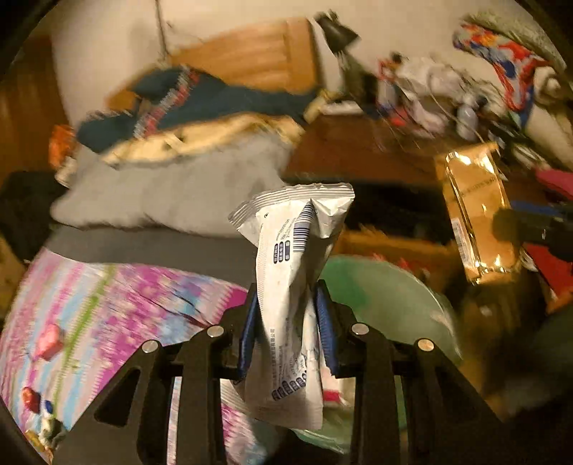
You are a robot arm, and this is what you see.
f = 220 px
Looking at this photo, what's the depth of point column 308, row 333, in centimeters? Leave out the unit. 9.2
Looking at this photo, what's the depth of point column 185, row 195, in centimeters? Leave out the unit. 45.1
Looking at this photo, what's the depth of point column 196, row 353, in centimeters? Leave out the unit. 6.2
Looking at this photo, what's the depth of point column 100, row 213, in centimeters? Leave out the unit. 53.4
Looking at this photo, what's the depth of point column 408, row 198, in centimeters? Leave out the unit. 51.4
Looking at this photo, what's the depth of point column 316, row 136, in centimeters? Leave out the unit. 51.7
